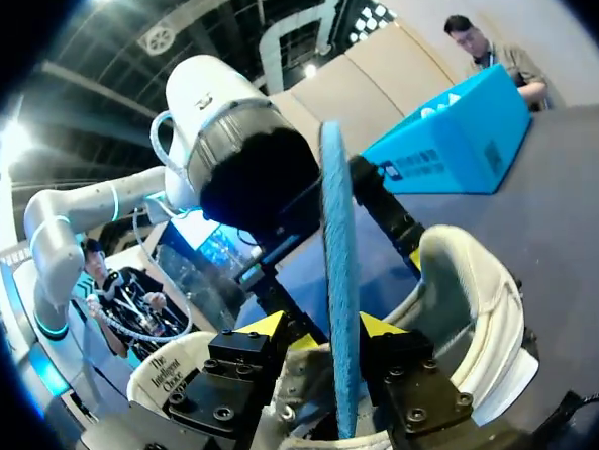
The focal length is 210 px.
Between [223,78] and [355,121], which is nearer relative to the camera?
[223,78]

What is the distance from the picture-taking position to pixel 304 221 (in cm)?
15.1

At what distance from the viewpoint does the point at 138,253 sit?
7.963 ft

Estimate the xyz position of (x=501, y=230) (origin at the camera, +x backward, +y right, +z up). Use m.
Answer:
(-0.161, 0.229, -0.002)

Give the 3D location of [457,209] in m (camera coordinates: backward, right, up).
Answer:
(-0.263, 0.241, 0.027)

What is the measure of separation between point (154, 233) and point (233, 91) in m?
2.692

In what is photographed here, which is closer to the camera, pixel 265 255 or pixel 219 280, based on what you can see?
pixel 265 255

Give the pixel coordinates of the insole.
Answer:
(336,239)

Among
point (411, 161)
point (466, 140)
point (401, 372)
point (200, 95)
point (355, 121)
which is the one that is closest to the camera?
point (401, 372)

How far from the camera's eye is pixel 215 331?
239.0 centimetres

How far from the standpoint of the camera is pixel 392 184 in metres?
0.501

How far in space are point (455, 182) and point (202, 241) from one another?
5.994 feet

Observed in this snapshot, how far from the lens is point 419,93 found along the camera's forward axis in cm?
176.5

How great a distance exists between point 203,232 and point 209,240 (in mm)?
388

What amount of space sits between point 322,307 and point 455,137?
35.0 centimetres

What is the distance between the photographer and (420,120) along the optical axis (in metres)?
0.255

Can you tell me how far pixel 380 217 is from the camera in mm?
138

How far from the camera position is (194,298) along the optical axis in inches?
89.60
